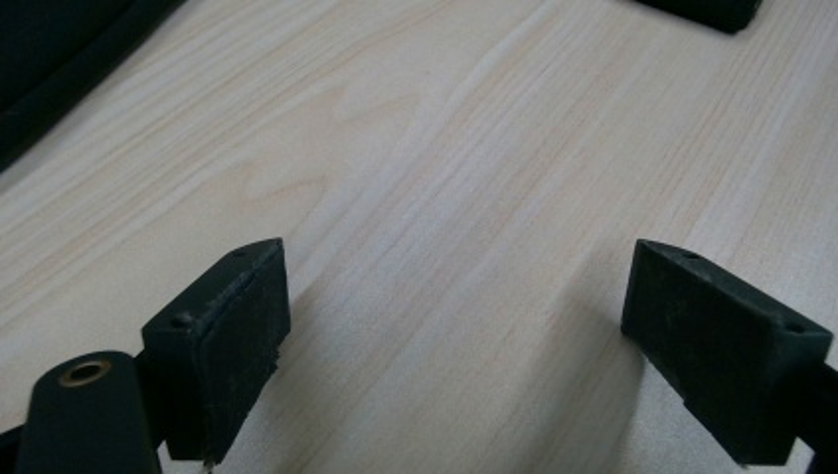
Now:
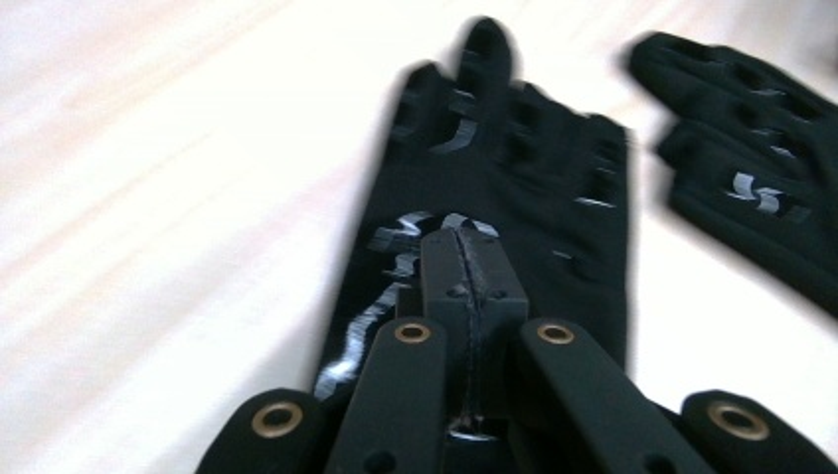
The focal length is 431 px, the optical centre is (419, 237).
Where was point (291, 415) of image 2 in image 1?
on the gripper
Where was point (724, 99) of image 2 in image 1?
out of view
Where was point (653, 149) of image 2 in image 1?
out of view
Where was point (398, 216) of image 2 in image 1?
out of view
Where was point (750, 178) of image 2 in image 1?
out of view
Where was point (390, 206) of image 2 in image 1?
out of view
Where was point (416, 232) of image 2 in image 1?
out of view
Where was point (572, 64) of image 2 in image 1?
out of view
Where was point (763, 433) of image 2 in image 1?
on the gripper
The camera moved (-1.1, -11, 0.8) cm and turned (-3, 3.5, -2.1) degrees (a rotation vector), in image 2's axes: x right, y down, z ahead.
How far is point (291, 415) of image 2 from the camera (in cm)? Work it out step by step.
Match in image 1: it moves with the camera, so can't triangulate
Depth by eye: about 5.7 cm
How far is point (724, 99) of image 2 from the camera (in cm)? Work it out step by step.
Match in image 1: out of view, so can't triangulate
Depth by eye: about 17.7 cm
